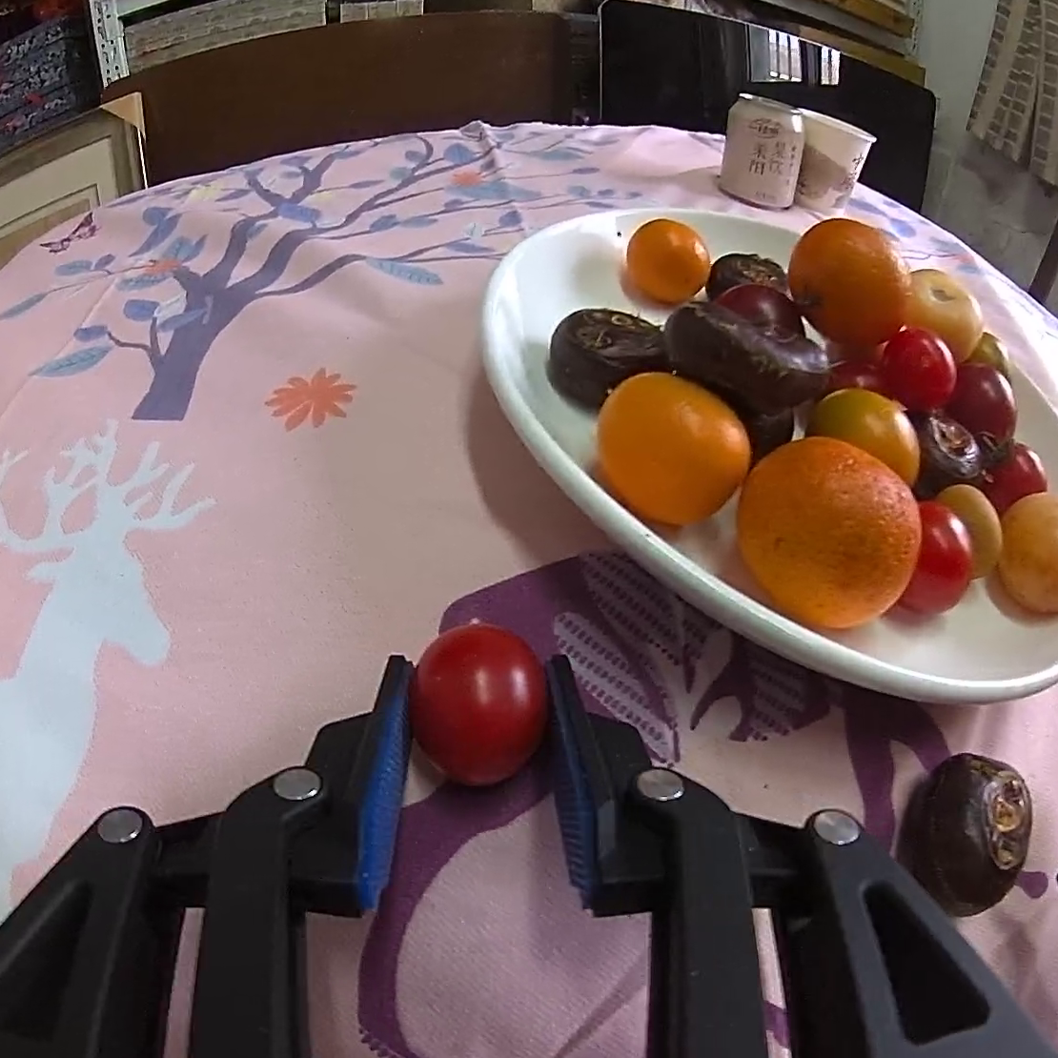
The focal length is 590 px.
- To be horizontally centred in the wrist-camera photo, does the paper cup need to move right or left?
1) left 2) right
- 1) left
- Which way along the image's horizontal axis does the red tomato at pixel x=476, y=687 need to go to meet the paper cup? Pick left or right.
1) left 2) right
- 2) right
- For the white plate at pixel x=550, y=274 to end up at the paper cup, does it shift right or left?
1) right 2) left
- 1) right
